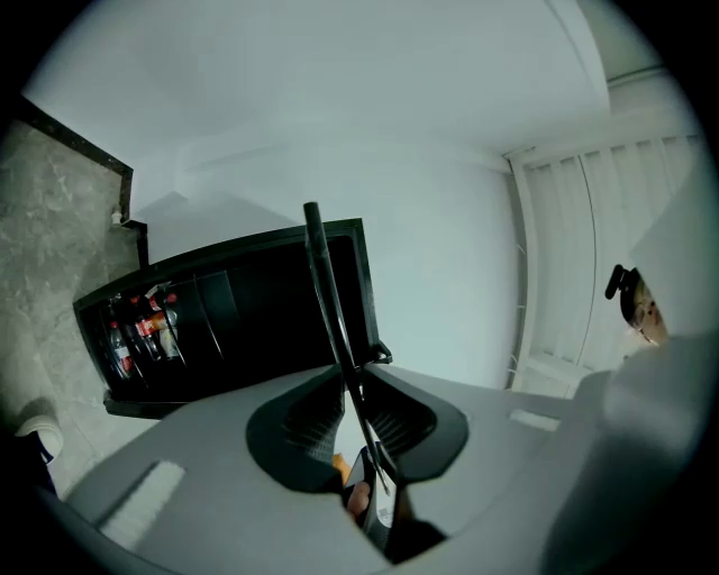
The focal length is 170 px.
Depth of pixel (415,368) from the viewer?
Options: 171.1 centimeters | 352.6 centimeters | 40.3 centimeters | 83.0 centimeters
83.0 centimeters
